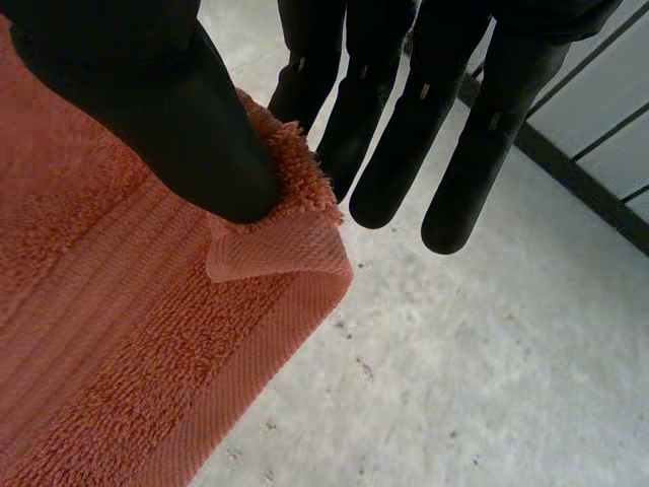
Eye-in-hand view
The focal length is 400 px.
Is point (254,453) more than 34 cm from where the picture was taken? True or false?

True

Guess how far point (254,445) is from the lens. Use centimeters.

48.1 cm

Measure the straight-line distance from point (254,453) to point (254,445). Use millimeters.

8 mm

